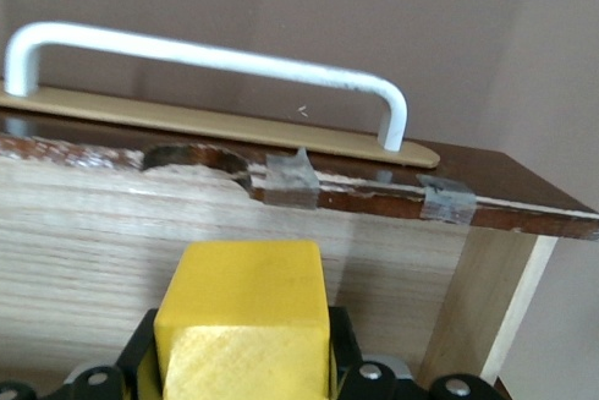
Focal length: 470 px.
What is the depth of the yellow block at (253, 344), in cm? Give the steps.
True size ≈ 4.9 cm
Edges: (157, 346), (330, 343)
Size in the image = √((330 − 157)² + (346 − 343)²) = 173 px
Distance from the camera = focal length × true size ÷ size in the image = 470 × 4.9 ÷ 173 = 13.3 cm
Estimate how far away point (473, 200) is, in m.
0.179
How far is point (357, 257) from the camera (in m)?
0.257
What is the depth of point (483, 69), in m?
0.353
